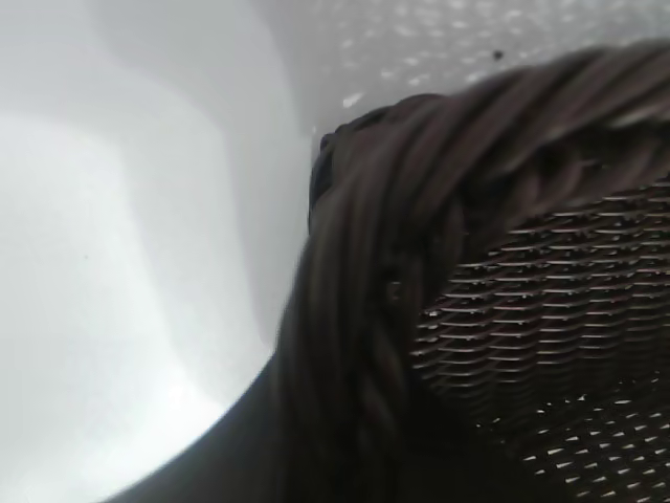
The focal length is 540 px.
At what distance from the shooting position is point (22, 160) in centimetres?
15.6

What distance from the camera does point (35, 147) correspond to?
156 millimetres

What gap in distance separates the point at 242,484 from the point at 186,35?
0.132 meters

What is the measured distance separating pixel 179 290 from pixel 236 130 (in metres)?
0.058

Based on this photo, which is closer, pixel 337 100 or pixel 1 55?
pixel 1 55

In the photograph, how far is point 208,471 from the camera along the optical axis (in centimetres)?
6.7

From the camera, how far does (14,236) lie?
16.2cm

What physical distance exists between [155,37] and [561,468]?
221 mm

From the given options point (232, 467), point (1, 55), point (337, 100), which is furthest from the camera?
point (337, 100)

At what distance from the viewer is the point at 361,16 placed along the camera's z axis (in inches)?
6.71

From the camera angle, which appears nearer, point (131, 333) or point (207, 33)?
point (207, 33)

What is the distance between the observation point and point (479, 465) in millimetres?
69

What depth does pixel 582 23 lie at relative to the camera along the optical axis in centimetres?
19.6

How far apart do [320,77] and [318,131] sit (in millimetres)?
17

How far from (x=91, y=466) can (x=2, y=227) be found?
0.313ft

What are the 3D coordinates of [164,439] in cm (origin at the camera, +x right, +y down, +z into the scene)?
(-6.6, 7.6, 20.4)

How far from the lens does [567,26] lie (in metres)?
0.194

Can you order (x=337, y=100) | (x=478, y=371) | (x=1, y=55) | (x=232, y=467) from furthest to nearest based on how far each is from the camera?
(x=478, y=371)
(x=337, y=100)
(x=1, y=55)
(x=232, y=467)

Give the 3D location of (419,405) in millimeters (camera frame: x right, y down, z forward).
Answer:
(12, 27, 86)

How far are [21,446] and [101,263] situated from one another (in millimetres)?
74

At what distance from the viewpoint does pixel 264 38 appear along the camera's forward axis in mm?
164

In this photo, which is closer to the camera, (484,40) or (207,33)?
(207,33)

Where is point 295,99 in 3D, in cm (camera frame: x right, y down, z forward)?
(-1.5, -4.5, 17.3)
